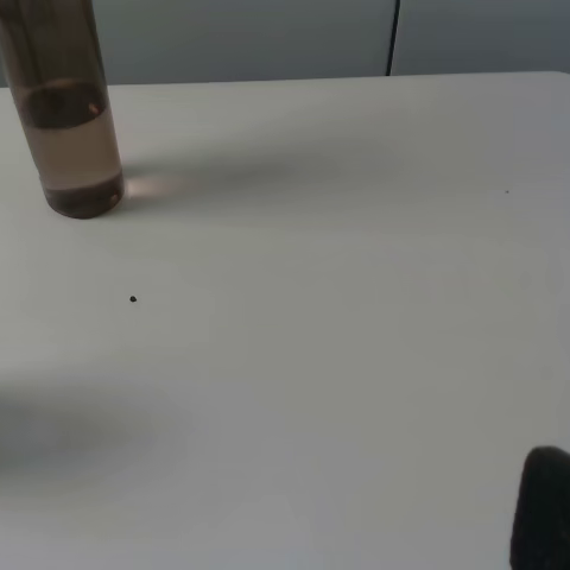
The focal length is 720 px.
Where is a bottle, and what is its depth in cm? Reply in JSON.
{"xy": [46, 38], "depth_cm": 45.0}
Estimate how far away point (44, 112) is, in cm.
48.8
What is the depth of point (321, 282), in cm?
49.9
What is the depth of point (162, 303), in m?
0.49
